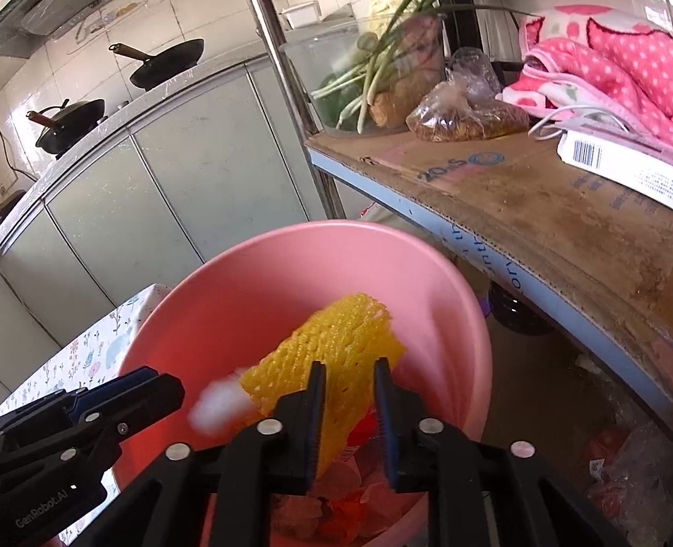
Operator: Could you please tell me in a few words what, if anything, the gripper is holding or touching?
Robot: A yellow, spongy-looking item
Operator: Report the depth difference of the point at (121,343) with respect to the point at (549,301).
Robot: About 11.5 cm.
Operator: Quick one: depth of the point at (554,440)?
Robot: About 30.5 cm.
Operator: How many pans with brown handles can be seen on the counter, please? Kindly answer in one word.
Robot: Two
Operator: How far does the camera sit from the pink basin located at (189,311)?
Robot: About 21.4 cm.
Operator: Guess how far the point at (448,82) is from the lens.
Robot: About 28.0 cm.
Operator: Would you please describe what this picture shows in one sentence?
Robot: A black two-jawed gripper holds a yellow, textured item over a pink bin in a kitchen, with pans on a counter to the left and a cardboard-covered shelf holding vegetables and a pink polka-dot cloth to the right.
